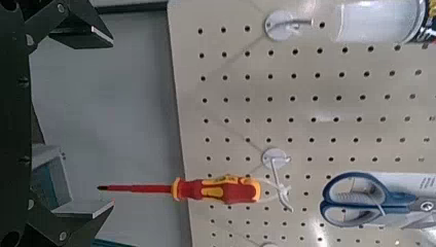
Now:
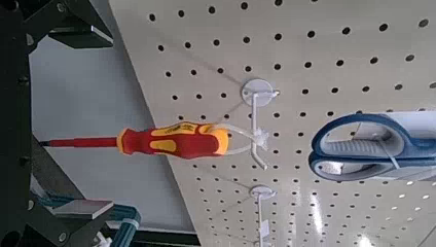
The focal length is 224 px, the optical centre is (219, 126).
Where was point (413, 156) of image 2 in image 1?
[393, 205]
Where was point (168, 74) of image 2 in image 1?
[207, 140]
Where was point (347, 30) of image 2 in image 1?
[336, 119]
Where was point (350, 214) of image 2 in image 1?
out of view
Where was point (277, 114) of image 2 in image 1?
[287, 176]
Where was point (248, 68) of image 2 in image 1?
[268, 139]
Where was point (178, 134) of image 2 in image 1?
[224, 183]
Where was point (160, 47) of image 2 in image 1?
[206, 120]
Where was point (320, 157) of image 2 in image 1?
[329, 204]
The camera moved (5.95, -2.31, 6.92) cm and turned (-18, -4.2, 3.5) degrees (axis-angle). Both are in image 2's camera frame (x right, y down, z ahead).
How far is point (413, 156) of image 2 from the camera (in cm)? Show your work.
Match in image 1: (393, 205)
Lens distortion: small
With the camera's turn undone = (393, 205) rotated by (18, 4.2, -3.5) degrees = (413, 123)
Shift in y = 123 - 156 = -33 px
Pixels from centre = 123 - 126 = -3 px
Depth = (focal length · move down - pixels from centre · move ahead) / shift = (224 · (-2.31) - (-3) · 6.92) / (-33) = (-517.44 - (-20.76)) / (-33) = -496.68 / (-33) = 15.1 cm
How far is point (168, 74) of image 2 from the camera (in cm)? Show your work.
Match in image 1: (207, 140)
Lens distortion: small
With the camera's turn undone = (207, 140) rotated by (18, 4.2, -3.5) degrees = (222, 69)
Shift in x = 222 - 168 = 54 px
Pixels from centre = 222 - 219 = 3 px
Depth = (focal length · move right - pixels from centre · move ahead) / shift = (224 · 5.95 - 3 · 6.92) / 54 = (1332.8 - 20.76) / 54 = 1312.04 / 54 = 24.3 cm
